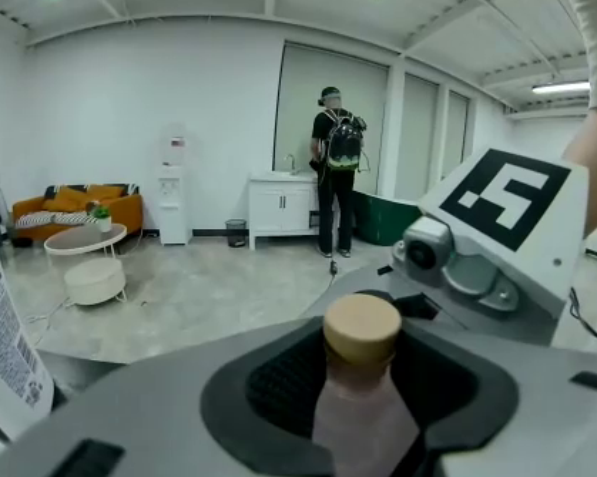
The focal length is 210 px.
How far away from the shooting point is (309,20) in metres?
1.958

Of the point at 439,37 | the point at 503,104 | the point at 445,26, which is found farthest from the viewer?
the point at 503,104

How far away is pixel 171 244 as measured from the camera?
2567 millimetres

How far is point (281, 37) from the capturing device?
2.198m

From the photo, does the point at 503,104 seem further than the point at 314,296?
Yes

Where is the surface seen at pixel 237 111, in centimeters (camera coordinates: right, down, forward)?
(-83.2, -154.0, 247.0)

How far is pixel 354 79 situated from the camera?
2.582 metres

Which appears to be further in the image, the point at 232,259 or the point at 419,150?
the point at 419,150

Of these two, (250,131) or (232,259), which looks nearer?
(232,259)

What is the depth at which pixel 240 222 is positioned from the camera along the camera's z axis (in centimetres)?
258.0

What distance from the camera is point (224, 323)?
54.66 inches

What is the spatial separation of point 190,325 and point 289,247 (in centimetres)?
145.6

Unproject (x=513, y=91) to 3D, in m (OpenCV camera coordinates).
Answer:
(4.085, -2.903, 2.255)

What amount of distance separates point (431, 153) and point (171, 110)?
4.022 metres

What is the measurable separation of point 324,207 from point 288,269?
0.740 metres

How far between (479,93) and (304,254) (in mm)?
4564

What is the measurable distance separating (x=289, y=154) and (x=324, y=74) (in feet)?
4.163

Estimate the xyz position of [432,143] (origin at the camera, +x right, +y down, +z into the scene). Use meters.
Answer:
(2.303, -1.690, 3.050)

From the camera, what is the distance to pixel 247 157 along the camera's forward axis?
2.669 metres

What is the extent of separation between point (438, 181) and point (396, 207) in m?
1.455

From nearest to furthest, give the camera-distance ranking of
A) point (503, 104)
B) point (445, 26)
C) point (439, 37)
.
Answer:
point (445, 26) → point (439, 37) → point (503, 104)

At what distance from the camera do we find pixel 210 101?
2383 millimetres

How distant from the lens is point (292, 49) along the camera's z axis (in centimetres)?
235.6
